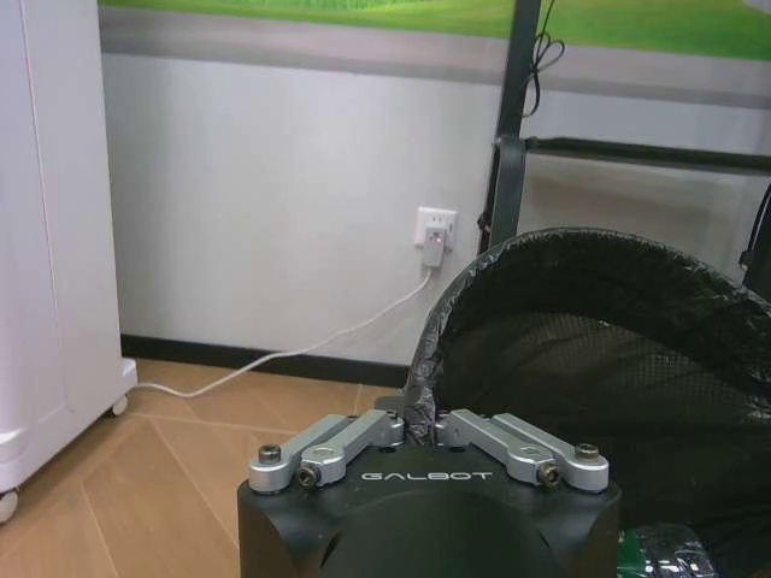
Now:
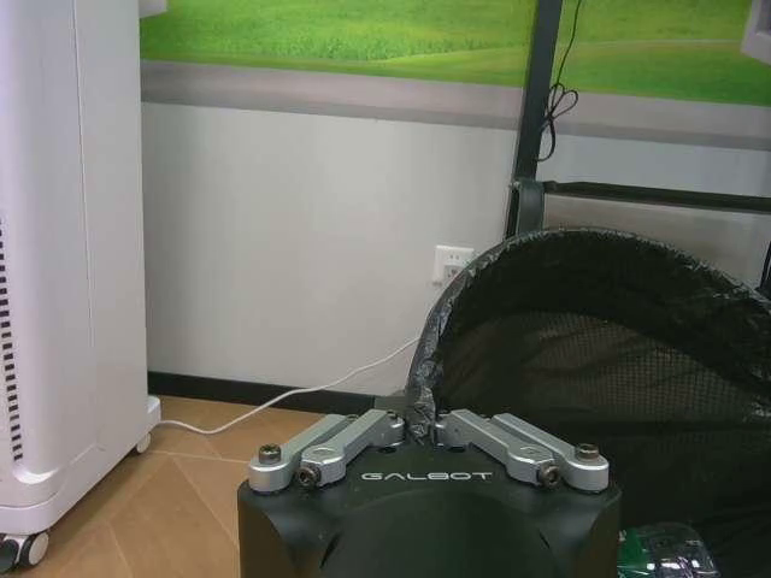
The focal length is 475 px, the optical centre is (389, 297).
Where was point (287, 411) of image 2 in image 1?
[268, 375]
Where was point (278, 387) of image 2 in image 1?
[258, 350]
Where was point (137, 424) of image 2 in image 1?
[112, 388]
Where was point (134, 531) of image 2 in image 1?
[107, 492]
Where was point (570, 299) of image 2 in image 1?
moved
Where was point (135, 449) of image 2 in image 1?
[111, 411]
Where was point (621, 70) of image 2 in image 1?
[612, 20]
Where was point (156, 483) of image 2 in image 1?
[131, 445]
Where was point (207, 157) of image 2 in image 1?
[180, 113]
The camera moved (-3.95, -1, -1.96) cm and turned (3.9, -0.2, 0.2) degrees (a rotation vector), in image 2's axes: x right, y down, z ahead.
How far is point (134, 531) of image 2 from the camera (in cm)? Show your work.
In image 1: (107, 492)
Lens distortion: small
With the camera's turn undone = (107, 492) rotated by (-3.9, 0.2, -0.2) degrees = (101, 531)
Disparity in x = 101 − 134 = -33 px
Pixels from centre = 101 − 389 = -288 px
Depth = (focal length × move right − pixels from centre × move ahead) ÷ disparity = (475 × (-3.95) − (-288) × (-1.96)) ÷ (-33) = (-1876.25 − 564.48) ÷ (-33) = -2440.73 ÷ (-33) = 74.0 cm
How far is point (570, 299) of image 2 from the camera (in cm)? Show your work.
In image 1: it moved, so can't triangulate
Depth by eye ≈ 26.5 cm
